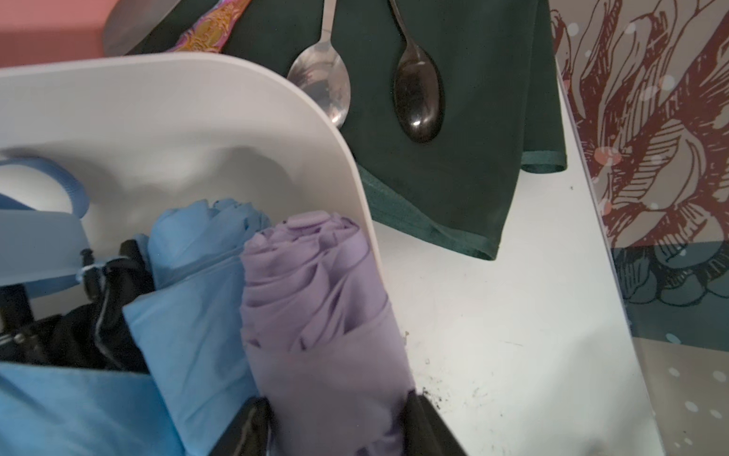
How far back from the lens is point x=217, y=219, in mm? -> 117
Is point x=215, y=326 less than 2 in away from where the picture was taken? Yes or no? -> no
